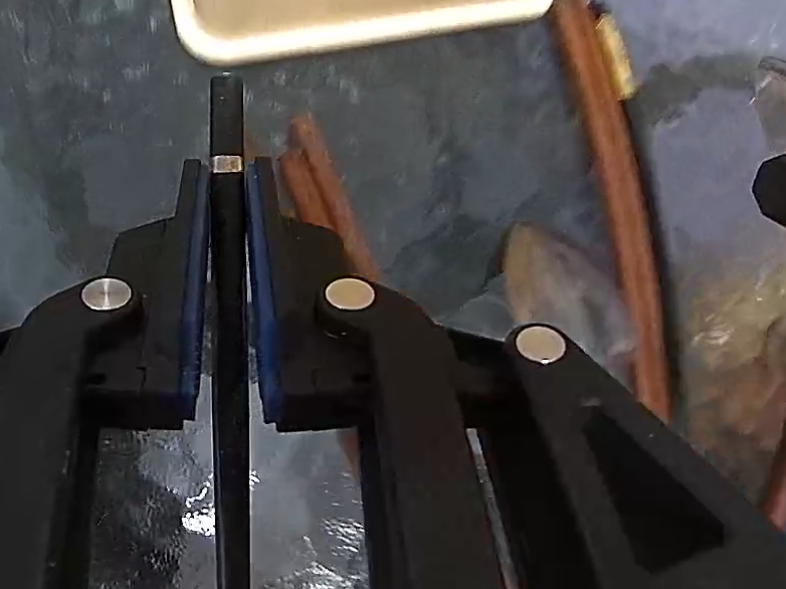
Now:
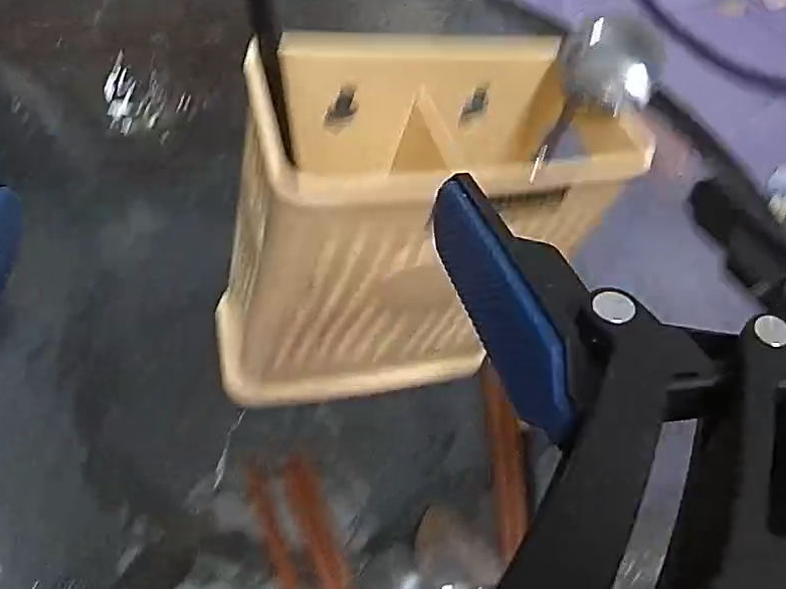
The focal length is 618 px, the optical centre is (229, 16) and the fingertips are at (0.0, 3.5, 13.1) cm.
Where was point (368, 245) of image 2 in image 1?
out of view
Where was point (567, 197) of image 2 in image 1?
out of view
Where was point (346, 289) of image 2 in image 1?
out of view
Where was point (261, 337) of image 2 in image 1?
out of view
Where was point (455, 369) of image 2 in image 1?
[520, 10]
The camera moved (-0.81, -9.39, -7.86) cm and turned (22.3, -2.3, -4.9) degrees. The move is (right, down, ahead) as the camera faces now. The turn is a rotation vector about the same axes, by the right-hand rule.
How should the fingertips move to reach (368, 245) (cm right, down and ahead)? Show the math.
Same point in image 1: out of view, so can't triangulate
Depth by eye ≈ 17.4 cm
Right of the camera ≈ 4.2 cm
Down from the camera ≈ 6.9 cm
From the fingertips = (right, down, depth) - fingertips = (4.2, 6.9, 17.4) - (0.0, 3.5, 13.1) = (4.2, 3.4, 4.3) cm
Would closing now pinch that exact spot? no
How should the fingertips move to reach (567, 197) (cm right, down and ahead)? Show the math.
Same point in image 1: out of view, so can't triangulate
Depth by eye ≈ 17.8 cm
Right of the camera ≈ 11.3 cm
Down from the camera ≈ 6.1 cm
From the fingertips = (right, down, depth) - fingertips = (11.3, 6.1, 17.8) - (0.0, 3.5, 13.1) = (11.3, 2.6, 4.7) cm
Would closing now pinch that exact spot? no
